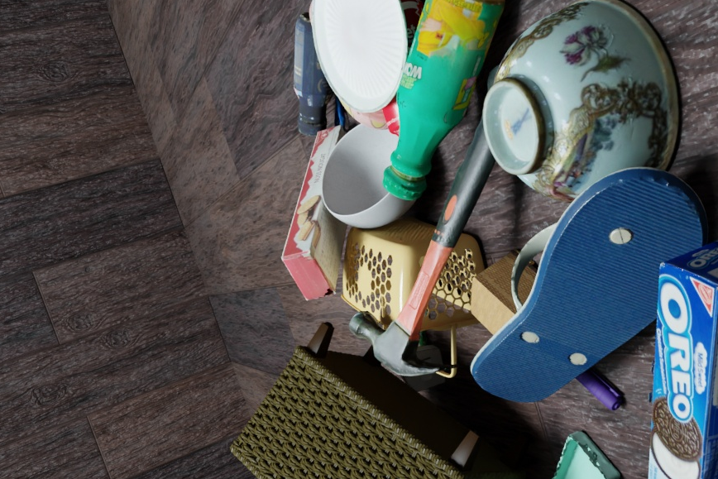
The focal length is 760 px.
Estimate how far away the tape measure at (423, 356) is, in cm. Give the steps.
Edges: (421, 344), (421, 391)
Physical span ≈ 6.4 cm
Span in pixels = 391 - 344 = 47 px
Distance from the camera = focal length * physical span / span in pixels = 760 * 6.4 / 47 = 103.5 cm
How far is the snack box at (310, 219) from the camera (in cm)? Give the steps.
Edges: (344, 130), (301, 293)
Physical span ≈ 21.6 cm
Span in pixels = sqrt((344 - 301)^2 + (293 - 130)^2) = 169 px
Distance from the camera = focal length * physical span / span in pixels = 760 * 21.6 / 169 = 97.1 cm
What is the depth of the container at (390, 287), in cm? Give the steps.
Edges: (351, 229), (453, 376)
Physical span ≈ 21.6 cm
Span in pixels = sqrt((453 - 351)^2 + (376 - 229)^2) = 179 px
Distance from the camera = focal length * physical span / span in pixels = 760 * 21.6 / 179 = 91.7 cm
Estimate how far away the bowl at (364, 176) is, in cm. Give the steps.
Edges: (364, 125), (364, 228)
Physical span ≈ 12.4 cm
Span in pixels = 228 - 125 = 103 px
Distance from the camera = focal length * physical span / span in pixels = 760 * 12.4 / 103 = 91.5 cm
